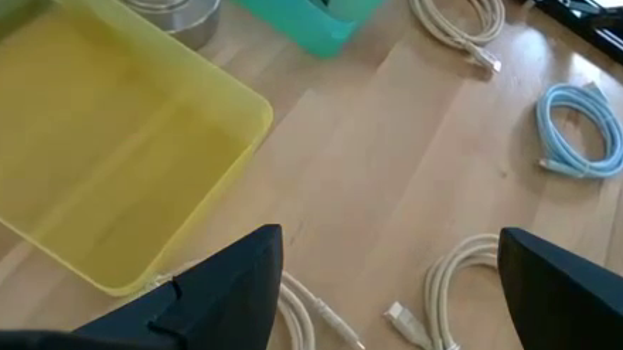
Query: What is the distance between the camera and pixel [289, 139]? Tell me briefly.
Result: It's 453 millimetres away.
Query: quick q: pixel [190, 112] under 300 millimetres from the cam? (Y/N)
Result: N
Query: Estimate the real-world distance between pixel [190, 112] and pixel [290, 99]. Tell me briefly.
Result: They're about 101 millimetres apart.
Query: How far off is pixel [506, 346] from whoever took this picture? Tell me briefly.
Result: 414 millimetres or so.
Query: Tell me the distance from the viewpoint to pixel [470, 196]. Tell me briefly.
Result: It's about 477 millimetres away.
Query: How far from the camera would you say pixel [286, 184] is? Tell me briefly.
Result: The camera is 431 millimetres from pixel [286, 184].
